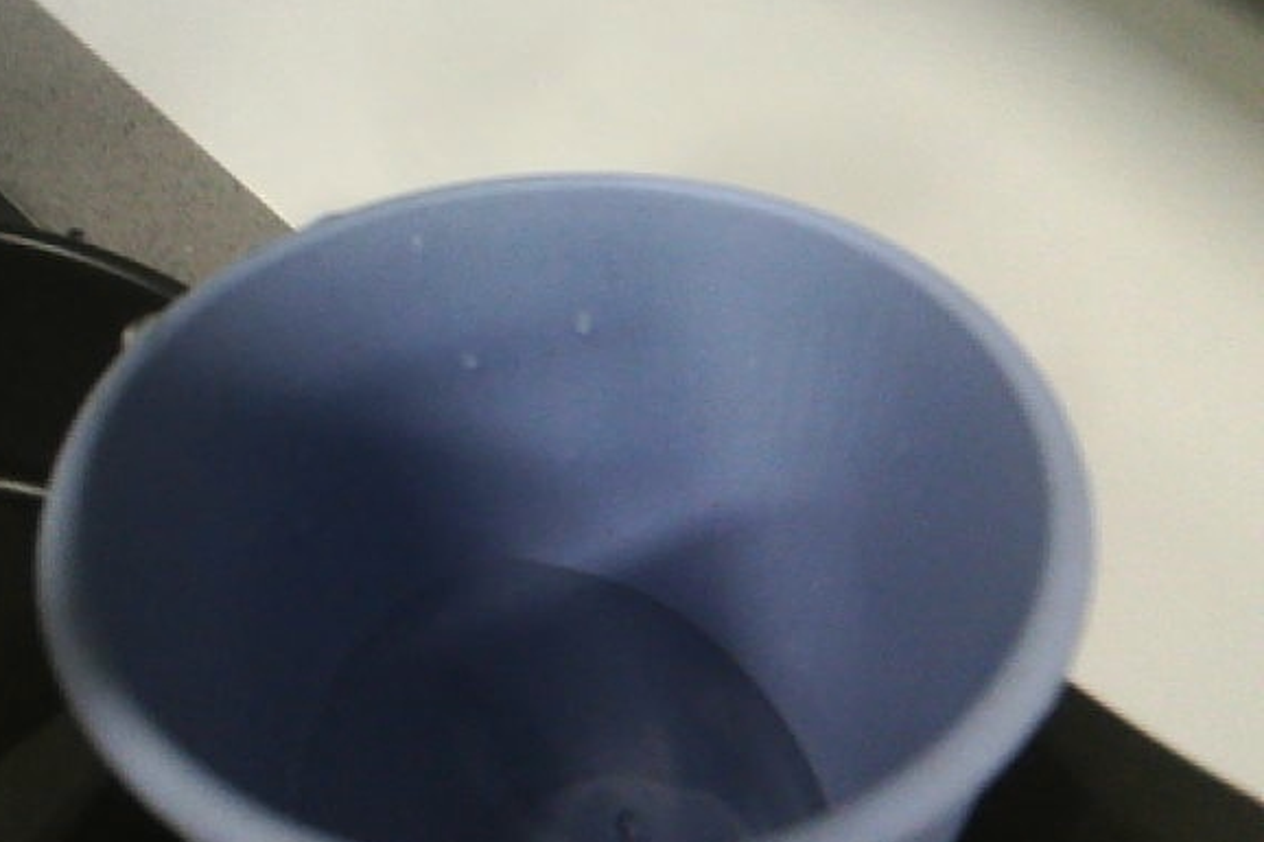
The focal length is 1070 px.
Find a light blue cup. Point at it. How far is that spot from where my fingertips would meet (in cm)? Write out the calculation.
Where the fingertips would meet: pixel (579, 670), depth: about 11.7 cm
Light blue cup: pixel (587, 427), depth: about 13.8 cm
Ahead = object depth - fingertip depth = 13.8 - 11.7 = 2.1 cm
Right of the fingertips: about 0.1 cm
Down from the fingertips: about -2.6 cm
Distance = sqrt(ahead^2 + right^2 + down^2) = sqrt(2.1^2 + 0.1^2 + (-2.6)^2) = 3.3 cm
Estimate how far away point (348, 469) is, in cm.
11.8
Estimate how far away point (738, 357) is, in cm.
13.0
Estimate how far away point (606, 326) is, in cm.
13.1
